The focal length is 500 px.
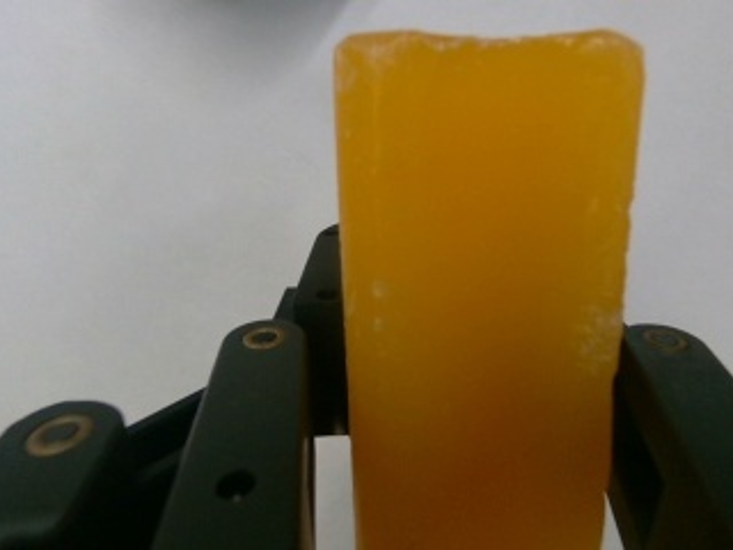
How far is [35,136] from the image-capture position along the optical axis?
20.1 centimetres

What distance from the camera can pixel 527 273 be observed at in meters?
0.065

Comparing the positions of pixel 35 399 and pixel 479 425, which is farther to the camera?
pixel 35 399

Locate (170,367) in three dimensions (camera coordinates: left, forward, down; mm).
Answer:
(73, 193, 35)

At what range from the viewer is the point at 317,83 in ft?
0.636

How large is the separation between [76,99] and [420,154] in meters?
0.190

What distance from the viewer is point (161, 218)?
19.6 cm

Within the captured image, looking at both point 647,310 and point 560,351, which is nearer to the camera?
point 560,351

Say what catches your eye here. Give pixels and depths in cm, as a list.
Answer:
- orange soap bar [489, 285]: 6.6 cm

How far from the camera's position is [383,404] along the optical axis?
0.072 m

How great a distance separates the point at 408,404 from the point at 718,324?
168 mm

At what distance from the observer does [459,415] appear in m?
0.071

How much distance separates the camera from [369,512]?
0.078m

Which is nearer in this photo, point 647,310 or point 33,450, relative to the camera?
point 33,450

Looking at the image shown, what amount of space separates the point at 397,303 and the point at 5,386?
0.195 m

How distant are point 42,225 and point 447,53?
0.193 metres

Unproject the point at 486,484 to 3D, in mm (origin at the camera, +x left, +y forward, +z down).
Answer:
(-18, 73, 31)

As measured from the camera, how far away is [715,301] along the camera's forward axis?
0.179 metres
